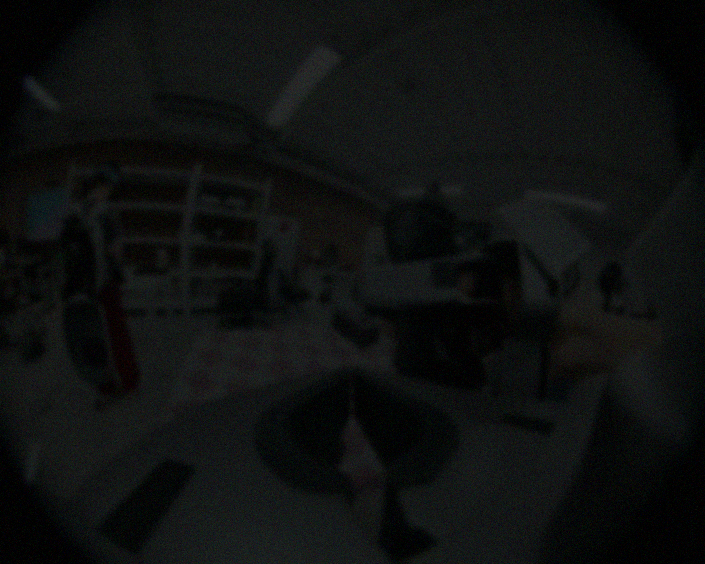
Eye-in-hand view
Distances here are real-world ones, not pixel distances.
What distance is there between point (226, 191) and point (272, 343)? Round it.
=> 3.0 m
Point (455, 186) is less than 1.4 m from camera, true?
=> No
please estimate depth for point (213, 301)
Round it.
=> 2.1 m
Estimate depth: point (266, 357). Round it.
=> 0.5 m
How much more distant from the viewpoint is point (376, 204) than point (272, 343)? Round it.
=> 3.4 m
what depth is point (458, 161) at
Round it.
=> 2.0 m
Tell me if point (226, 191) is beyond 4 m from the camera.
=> No
